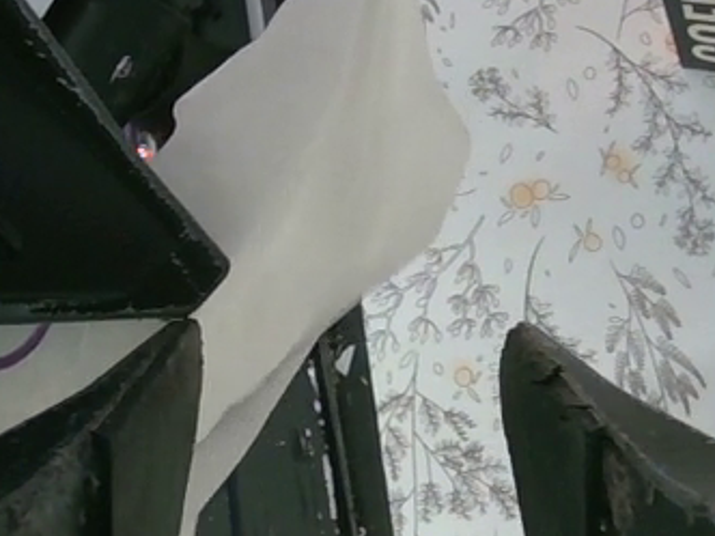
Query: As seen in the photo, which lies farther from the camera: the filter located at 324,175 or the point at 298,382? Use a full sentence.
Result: Comparing the filter located at 324,175 with the point at 298,382, the object at greater depth is the point at 298,382.
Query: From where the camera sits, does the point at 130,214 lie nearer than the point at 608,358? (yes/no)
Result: yes
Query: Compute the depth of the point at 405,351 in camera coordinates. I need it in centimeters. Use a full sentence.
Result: Looking through the camera, the point at 405,351 is about 43.0 cm away.
